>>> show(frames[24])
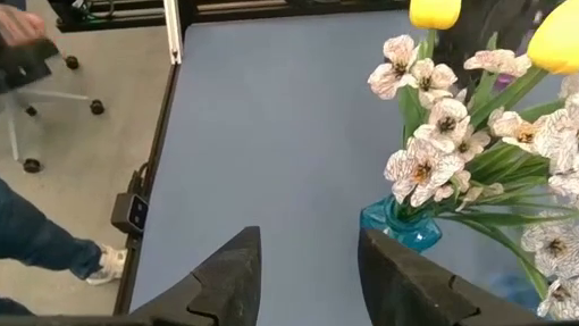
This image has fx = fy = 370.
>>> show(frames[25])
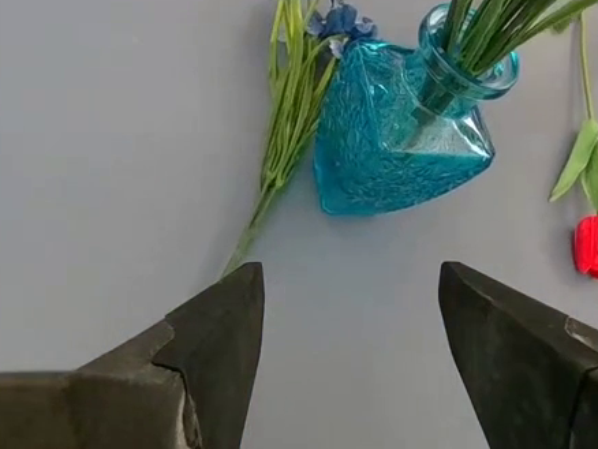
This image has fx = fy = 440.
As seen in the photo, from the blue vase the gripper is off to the left.
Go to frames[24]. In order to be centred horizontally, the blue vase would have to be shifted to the left.
